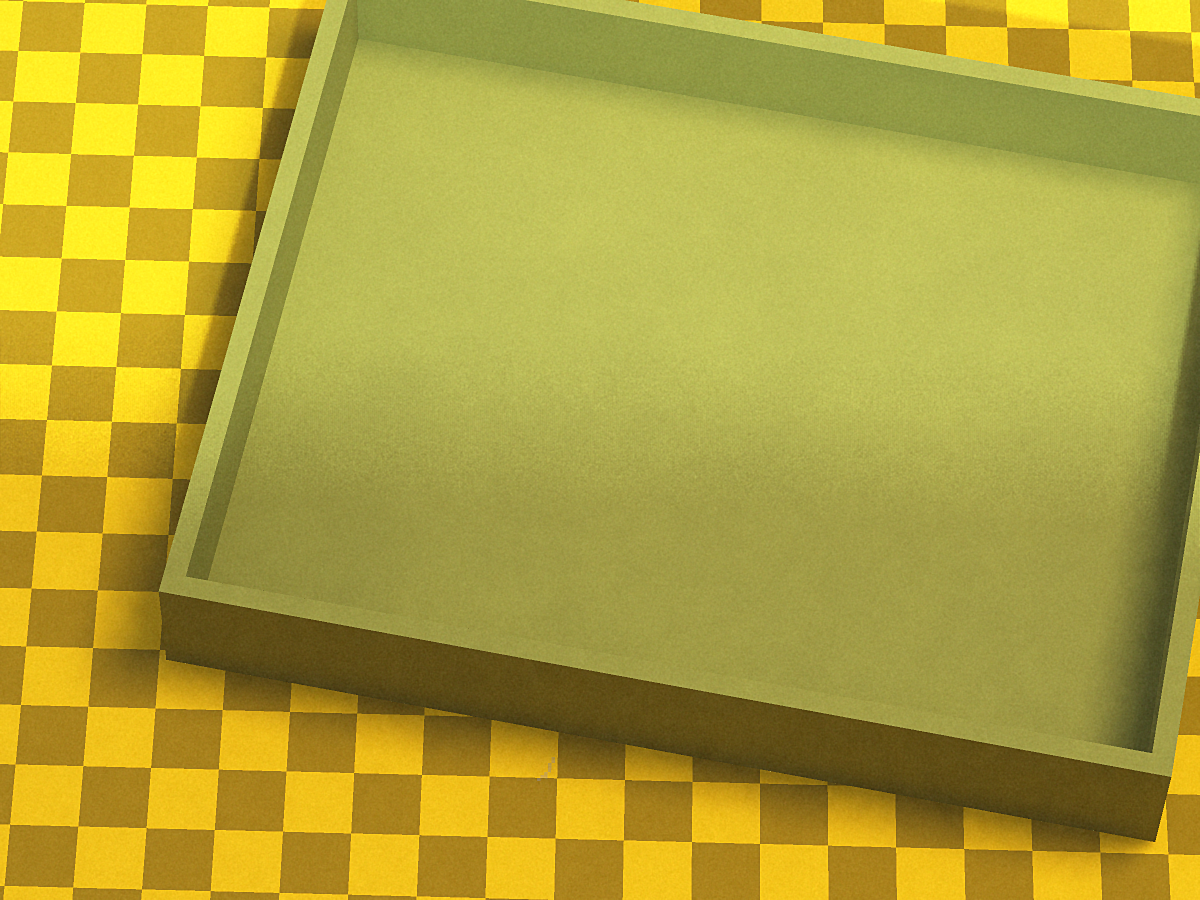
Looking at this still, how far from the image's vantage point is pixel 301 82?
3.275ft

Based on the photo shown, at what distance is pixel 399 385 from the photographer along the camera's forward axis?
3.141 ft

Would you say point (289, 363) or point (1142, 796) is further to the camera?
point (289, 363)

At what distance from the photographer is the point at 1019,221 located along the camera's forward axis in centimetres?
98.0

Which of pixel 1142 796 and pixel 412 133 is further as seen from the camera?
pixel 412 133

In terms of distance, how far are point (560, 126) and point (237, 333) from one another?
0.301 ft

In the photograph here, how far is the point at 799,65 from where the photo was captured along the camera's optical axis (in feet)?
3.211

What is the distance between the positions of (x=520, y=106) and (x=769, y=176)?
0.052m

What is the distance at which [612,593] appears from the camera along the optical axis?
3.064ft

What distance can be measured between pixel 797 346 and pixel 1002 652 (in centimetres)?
7.7

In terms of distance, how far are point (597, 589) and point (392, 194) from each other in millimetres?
98

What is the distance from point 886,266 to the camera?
38.35 inches

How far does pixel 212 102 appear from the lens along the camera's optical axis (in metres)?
0.995

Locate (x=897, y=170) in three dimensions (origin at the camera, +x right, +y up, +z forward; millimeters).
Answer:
(59, 56, 986)

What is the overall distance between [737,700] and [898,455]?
76mm

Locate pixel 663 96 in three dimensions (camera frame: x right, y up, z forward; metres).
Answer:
(0.013, 0.071, 0.994)

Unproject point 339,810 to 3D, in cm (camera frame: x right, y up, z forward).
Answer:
(-4.8, -6.6, 91.2)

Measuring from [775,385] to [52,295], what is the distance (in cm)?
14.3

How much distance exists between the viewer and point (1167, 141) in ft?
3.202

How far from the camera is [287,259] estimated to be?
960 millimetres
